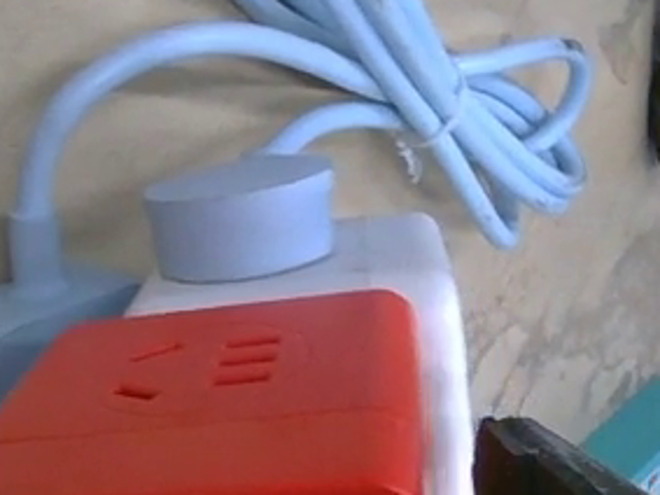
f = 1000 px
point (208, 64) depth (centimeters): 25.0
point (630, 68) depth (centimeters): 41.8
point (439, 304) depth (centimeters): 16.8
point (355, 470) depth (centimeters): 10.4
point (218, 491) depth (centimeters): 10.3
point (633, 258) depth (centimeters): 46.2
